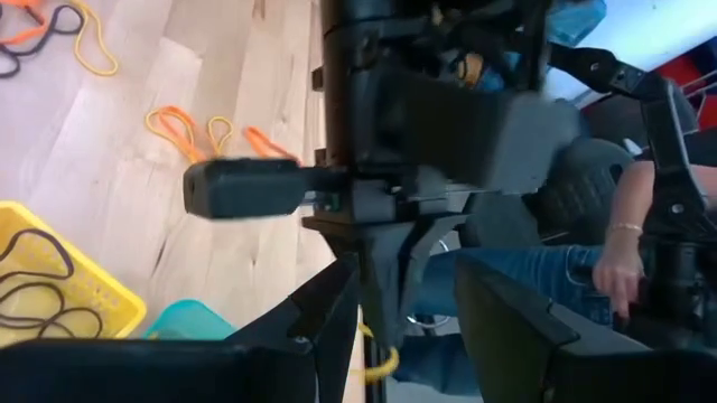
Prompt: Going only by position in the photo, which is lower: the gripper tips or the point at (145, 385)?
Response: The point at (145, 385).

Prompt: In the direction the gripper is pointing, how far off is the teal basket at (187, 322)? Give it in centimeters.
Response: 13.7 cm.

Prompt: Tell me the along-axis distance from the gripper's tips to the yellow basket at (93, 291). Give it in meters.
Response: 0.124 m.

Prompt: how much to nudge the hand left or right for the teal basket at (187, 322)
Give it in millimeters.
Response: Left: 147 mm.

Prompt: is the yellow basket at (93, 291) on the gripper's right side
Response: No.

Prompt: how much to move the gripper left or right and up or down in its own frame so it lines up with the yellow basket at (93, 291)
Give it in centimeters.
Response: Left: 20.3 cm; down: 9.0 cm.

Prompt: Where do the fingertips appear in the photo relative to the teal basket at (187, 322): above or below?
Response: Above.

